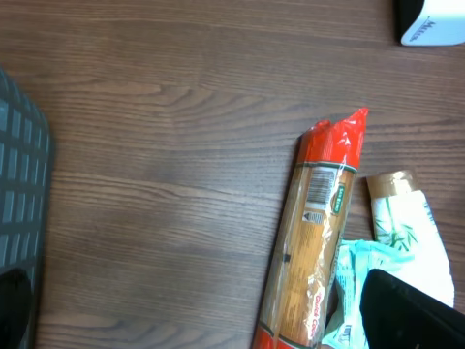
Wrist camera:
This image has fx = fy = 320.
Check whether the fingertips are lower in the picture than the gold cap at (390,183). Yes.
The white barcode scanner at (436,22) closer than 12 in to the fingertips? No.
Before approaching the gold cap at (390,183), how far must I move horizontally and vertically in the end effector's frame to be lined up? Right: 8.6 in, down: 3.4 in.
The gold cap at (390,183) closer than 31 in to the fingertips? Yes.
